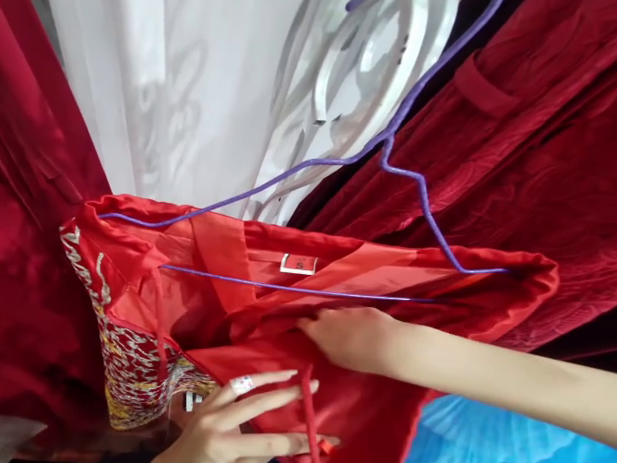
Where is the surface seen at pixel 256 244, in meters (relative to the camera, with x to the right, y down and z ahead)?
(-0.043, 0.014, 0.247)

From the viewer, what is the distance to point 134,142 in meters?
0.42

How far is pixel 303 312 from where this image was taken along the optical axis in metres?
0.36

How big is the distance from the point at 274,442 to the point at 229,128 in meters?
0.59

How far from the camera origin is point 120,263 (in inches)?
6.93

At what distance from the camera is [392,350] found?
212mm

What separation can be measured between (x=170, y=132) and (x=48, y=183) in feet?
0.95

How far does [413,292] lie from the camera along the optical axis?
1.102ft

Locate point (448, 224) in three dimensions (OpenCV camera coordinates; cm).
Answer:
(13.9, -0.5, 38.5)

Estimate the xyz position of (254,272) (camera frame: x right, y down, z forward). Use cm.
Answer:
(-5.1, 5.2, 28.1)

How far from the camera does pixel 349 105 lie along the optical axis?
0.30 meters

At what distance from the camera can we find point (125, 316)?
204 mm

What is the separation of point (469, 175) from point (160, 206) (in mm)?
268

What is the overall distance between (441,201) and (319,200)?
0.25 metres

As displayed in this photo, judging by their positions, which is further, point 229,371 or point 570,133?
point 570,133

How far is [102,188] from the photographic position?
40.0cm

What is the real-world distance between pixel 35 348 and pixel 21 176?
0.42m

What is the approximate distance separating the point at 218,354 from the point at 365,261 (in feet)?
0.64

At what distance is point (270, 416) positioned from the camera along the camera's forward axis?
0.664ft
